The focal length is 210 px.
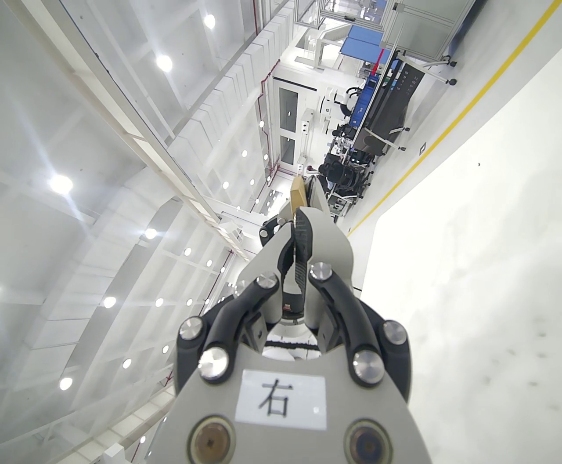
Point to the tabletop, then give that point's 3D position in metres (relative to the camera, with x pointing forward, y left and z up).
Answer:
(474,263), at (0.269, -0.262, -0.060)

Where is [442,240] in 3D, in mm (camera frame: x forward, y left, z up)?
(354, -281, -36)

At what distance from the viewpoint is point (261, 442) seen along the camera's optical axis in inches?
1.99

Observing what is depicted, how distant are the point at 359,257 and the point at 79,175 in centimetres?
448.8

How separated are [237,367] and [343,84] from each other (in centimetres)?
676.5

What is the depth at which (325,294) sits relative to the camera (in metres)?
0.093

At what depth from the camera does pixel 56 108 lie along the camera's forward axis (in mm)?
2525

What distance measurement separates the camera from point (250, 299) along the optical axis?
0.296ft

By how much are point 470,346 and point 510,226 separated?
15.2 cm

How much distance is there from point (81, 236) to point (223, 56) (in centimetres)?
475.8

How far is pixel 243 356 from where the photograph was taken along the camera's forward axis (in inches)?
2.82

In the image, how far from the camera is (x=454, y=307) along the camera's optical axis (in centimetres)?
27.9

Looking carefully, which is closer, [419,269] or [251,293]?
[251,293]

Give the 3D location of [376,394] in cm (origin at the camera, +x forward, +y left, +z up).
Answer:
(6.0, -2.9, -5.3)

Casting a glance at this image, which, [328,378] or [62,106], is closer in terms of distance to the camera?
[328,378]

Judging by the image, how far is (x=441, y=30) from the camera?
210.0 cm

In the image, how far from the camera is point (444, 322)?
0.288 metres

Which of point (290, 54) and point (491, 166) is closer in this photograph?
point (491, 166)
